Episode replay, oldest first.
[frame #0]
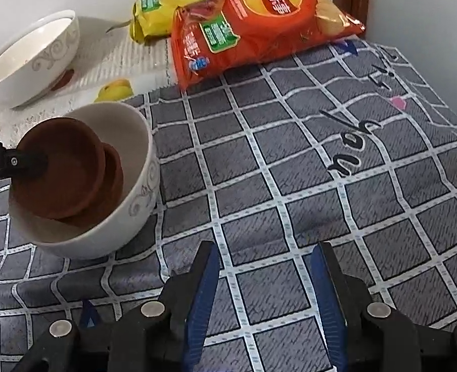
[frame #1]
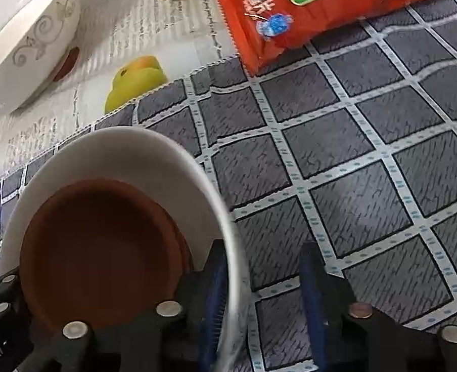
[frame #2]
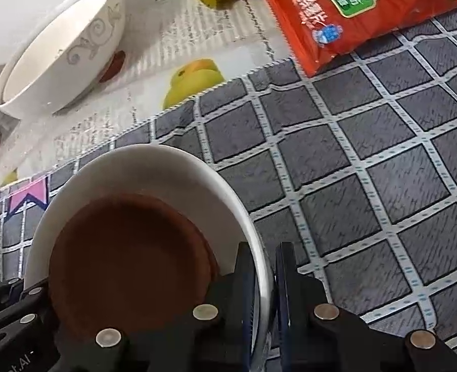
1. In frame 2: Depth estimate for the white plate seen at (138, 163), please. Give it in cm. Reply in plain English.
Somewhere near 13.5 centimetres.
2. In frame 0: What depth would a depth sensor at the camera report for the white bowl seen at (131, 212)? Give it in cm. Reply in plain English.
The camera is 17.9 centimetres from the white bowl seen at (131, 212).
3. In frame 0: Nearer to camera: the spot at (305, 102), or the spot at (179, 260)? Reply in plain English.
the spot at (179, 260)
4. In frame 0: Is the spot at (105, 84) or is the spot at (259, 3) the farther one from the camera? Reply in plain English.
The spot at (105, 84), I'd say.
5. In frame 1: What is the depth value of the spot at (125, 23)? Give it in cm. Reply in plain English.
About 26.8 centimetres from the camera.
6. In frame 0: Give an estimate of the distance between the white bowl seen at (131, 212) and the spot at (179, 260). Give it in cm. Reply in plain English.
Roughly 4.3 centimetres.
